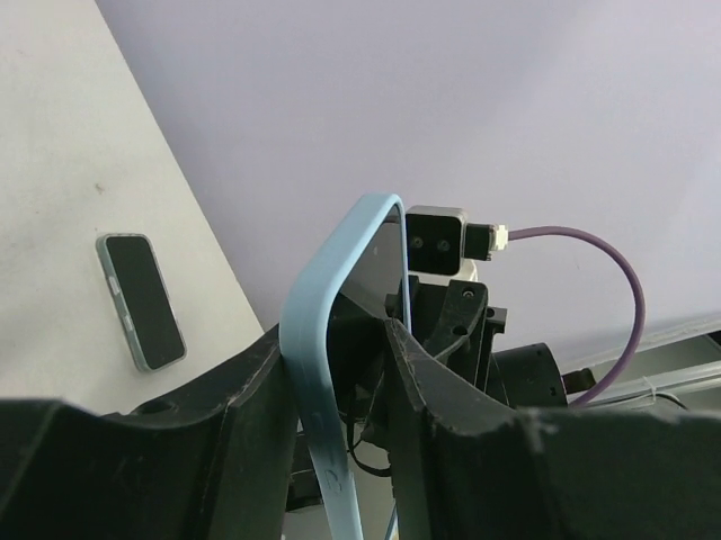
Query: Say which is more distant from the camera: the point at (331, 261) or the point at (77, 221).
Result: The point at (77, 221)
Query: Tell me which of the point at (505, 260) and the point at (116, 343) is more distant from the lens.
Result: The point at (505, 260)
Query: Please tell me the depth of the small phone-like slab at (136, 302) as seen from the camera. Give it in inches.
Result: Approx. 18.2 in
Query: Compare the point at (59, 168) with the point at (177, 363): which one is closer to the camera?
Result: The point at (59, 168)
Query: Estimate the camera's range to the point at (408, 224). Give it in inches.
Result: Approx. 11.6 in
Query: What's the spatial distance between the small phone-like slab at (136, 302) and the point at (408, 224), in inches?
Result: Approx. 12.6 in
